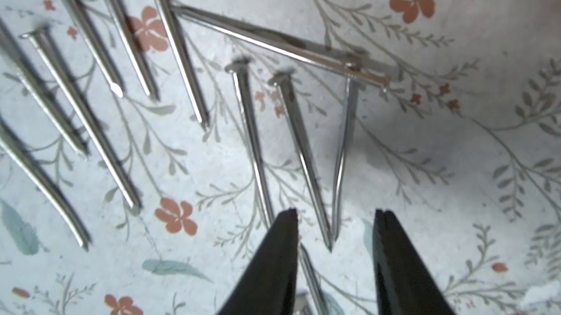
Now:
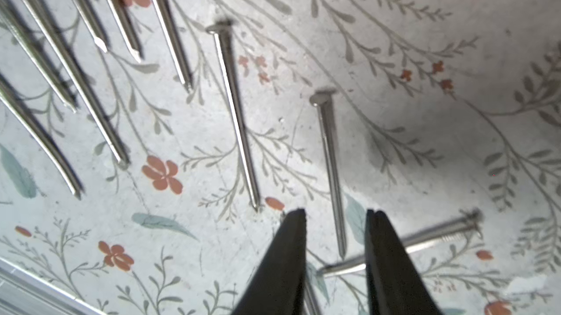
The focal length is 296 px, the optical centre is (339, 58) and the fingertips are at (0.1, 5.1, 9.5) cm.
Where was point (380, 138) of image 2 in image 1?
[394, 160]
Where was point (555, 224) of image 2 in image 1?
out of view
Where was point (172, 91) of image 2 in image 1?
[188, 131]
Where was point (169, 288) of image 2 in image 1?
out of view
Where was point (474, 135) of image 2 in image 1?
[481, 150]
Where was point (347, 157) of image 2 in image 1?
[363, 182]
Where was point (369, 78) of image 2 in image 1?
[381, 104]
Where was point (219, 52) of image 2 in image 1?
[237, 89]
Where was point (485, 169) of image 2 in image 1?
[494, 182]
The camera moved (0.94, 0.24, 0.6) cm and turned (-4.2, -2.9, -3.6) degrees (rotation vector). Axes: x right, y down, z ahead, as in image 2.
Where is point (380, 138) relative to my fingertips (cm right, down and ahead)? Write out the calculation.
Same point in image 1: (394, 160)
Lens distortion: small, but non-square pixels can throw off triangulation
Depth ≈ 10.6 cm
Right of the camera ≈ 1.5 cm
Down from the camera ≈ 2.7 cm
From the fingertips = (right, down, depth) - fingertips = (1.5, 2.7, 10.6) - (0.1, 5.1, 9.5) = (1.4, -2.4, 1.1) cm
Between the fingers? no
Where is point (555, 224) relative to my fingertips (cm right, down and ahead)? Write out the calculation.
Same point in image 1: out of view, so can't triangulate
Depth ≈ 11.1 cm
Right of the camera ≈ 8.1 cm
Down from the camera ≈ 5.9 cm
From the fingertips = (right, down, depth) - fingertips = (8.1, 5.9, 11.1) - (0.1, 5.1, 9.5) = (8.0, 0.8, 1.6) cm
Between the fingers? no
